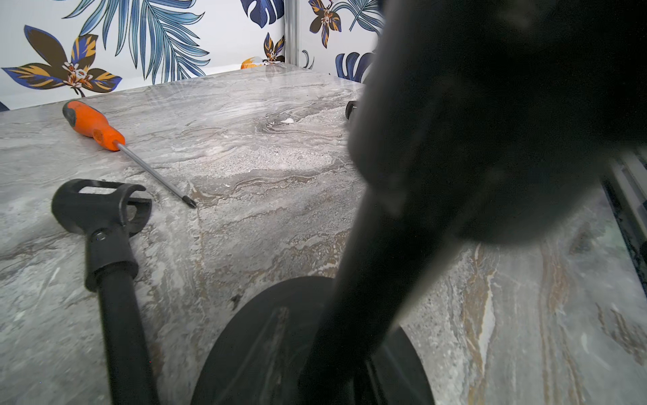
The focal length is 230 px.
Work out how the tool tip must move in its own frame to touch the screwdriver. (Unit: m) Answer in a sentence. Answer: To touch the screwdriver, the robot must shift its gripper 0.271 metres to the left, 0.038 metres up and 0.208 metres forward.
